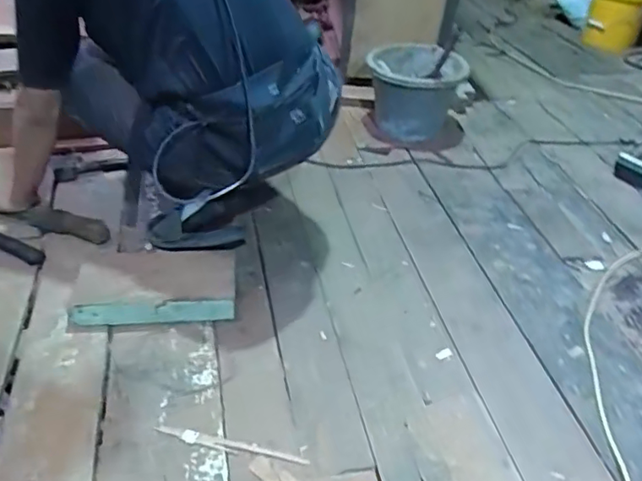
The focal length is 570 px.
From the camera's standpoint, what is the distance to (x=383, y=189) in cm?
141.8

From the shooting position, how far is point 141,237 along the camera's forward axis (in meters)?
1.228

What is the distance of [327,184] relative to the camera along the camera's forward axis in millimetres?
1434

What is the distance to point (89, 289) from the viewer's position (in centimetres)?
106.7

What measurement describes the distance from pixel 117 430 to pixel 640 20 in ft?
8.264

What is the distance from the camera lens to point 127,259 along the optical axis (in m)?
1.098

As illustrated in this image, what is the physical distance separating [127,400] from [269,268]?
1.243ft

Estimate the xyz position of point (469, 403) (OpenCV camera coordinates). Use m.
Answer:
(0.242, 0.266, 0.932)

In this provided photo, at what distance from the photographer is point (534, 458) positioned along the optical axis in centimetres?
85.4

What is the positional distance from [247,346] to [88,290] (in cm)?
31.6

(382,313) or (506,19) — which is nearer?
(382,313)

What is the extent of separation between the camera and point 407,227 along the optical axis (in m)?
1.293

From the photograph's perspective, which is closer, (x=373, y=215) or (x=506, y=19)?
(x=373, y=215)

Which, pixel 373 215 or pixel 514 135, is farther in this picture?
pixel 514 135

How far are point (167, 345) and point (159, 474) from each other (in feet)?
0.799

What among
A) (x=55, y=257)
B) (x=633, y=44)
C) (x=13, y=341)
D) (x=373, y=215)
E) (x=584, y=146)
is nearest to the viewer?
(x=13, y=341)

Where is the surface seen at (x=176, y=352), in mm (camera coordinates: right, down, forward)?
(-246, 191, 984)

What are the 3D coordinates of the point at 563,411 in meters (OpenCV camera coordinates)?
(0.389, 0.275, 0.917)

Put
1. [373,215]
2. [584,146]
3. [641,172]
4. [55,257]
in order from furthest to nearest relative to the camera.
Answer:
[584,146] → [641,172] → [373,215] → [55,257]

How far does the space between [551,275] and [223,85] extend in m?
0.785

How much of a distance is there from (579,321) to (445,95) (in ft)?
2.437

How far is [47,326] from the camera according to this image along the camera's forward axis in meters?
0.996

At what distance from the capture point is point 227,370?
3.045 feet
